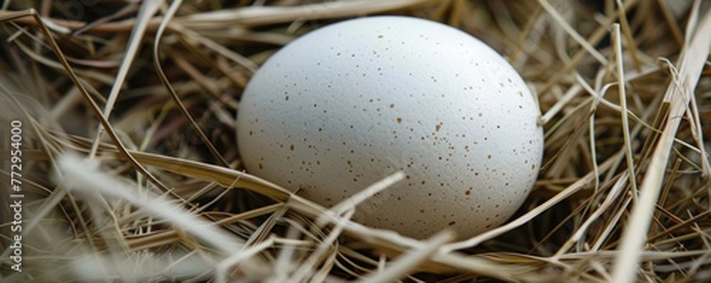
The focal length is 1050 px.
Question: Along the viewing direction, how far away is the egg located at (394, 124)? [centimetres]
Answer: 18.5cm, roughly.

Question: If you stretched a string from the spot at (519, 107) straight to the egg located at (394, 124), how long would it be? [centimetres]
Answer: Looks like 2.6cm.

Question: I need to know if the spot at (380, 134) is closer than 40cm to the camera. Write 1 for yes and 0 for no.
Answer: 1

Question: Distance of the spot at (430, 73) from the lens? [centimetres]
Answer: About 18.9cm from the camera.

